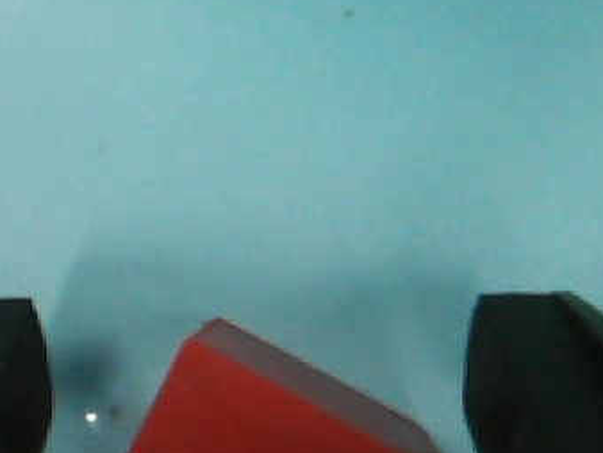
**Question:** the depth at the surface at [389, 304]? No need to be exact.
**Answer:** The surface at [389, 304] sits 0.15 meters from the camera.

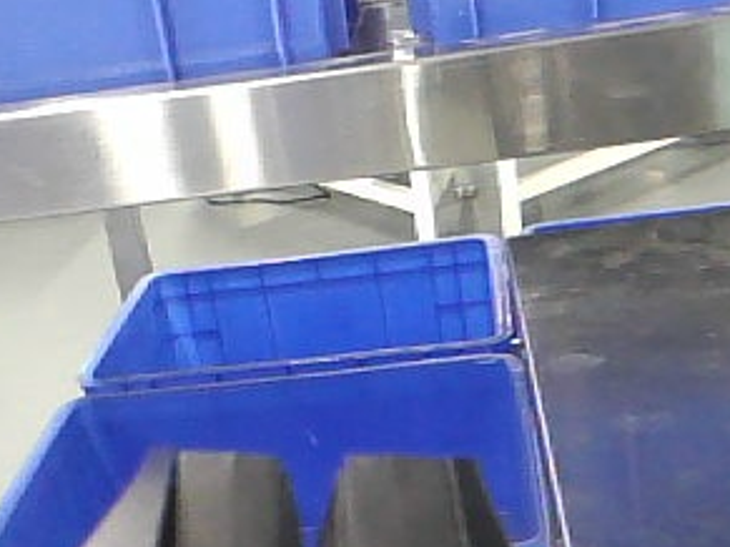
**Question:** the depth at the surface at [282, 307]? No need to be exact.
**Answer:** The surface at [282, 307] sits 1.43 meters from the camera.

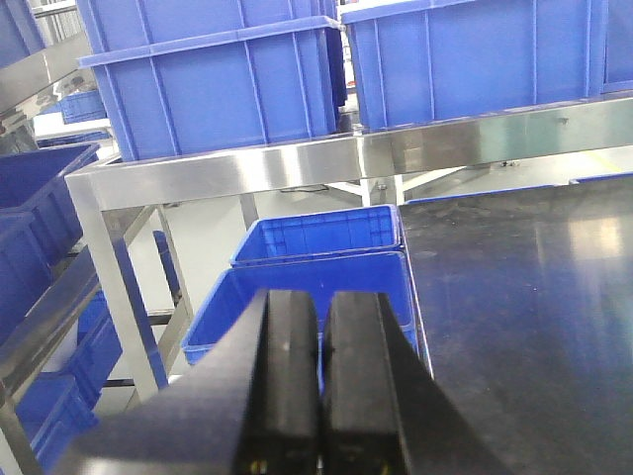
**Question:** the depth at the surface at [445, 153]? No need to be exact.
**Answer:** The surface at [445, 153] sits 0.63 meters from the camera.

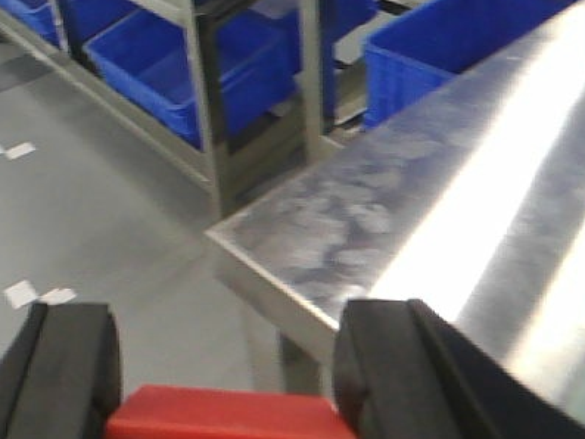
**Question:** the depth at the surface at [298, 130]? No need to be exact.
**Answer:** The surface at [298, 130] sits 1.61 meters from the camera.

